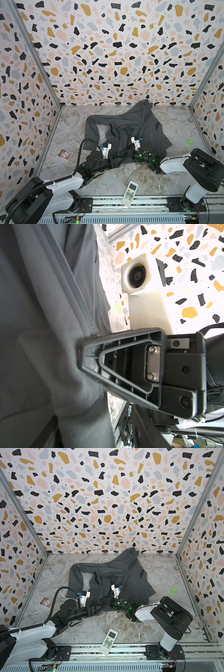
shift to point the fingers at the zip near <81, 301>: 1.1 cm left / 7.2 cm up.
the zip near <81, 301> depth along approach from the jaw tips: 2.6 cm.
